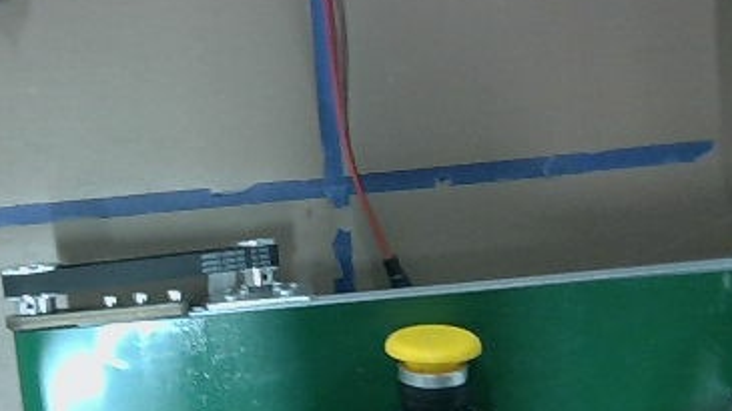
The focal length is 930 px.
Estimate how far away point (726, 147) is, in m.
0.46
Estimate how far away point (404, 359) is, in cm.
38.8
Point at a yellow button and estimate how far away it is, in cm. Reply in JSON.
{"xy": [430, 347], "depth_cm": 38.6}
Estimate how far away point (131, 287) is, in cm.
41.7
